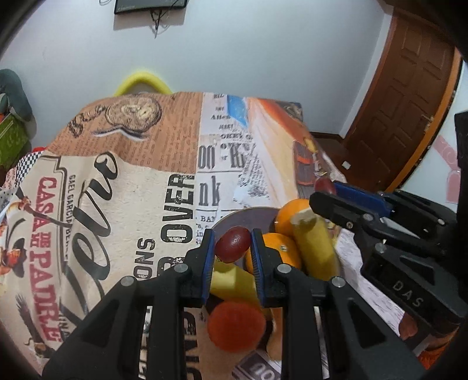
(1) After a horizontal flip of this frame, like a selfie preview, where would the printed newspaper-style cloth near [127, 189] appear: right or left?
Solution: right
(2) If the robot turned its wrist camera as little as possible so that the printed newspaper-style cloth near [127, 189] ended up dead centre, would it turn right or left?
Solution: left
